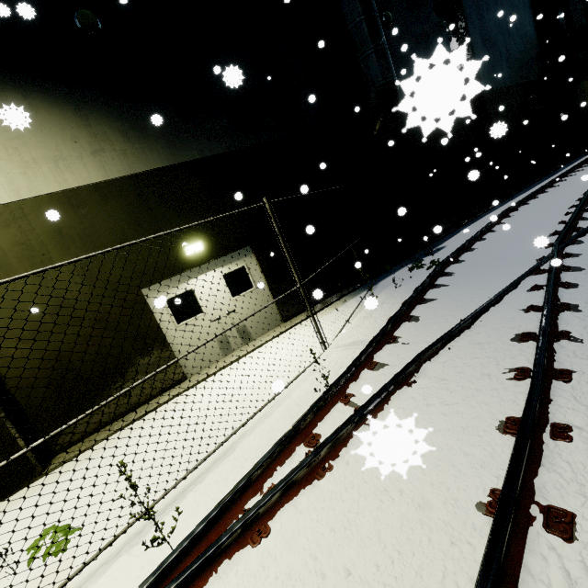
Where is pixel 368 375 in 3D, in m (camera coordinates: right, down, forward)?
(1.05, 1.14, 4.12)

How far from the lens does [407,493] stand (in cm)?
239

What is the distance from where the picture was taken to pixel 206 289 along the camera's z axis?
304 inches

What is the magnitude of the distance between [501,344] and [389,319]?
205cm

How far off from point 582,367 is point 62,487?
7.48m

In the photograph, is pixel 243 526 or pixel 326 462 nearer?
pixel 243 526

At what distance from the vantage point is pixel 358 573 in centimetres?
201

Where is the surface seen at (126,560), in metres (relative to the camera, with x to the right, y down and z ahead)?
(-1.68, 2.67, 2.95)

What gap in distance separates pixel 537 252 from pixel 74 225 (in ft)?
31.3

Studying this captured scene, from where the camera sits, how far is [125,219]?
6.76 meters

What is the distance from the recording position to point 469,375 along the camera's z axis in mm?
3387

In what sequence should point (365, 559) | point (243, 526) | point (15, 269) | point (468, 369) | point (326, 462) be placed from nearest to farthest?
point (365, 559) < point (243, 526) < point (326, 462) < point (468, 369) < point (15, 269)

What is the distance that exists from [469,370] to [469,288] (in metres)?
2.66

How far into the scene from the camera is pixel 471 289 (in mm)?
5438

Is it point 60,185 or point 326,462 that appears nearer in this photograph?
point 326,462

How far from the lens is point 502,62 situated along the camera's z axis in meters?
14.9

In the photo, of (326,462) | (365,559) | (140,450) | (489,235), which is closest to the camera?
(365,559)

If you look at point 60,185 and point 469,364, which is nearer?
point 469,364

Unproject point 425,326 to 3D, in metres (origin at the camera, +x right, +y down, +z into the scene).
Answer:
(2.17, 0.54, 4.84)

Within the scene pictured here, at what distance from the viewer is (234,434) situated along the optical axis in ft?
14.1

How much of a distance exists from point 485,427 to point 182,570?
2.90 meters

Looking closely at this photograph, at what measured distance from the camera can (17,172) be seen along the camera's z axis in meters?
5.86

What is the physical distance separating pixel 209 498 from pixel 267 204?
4.28 meters
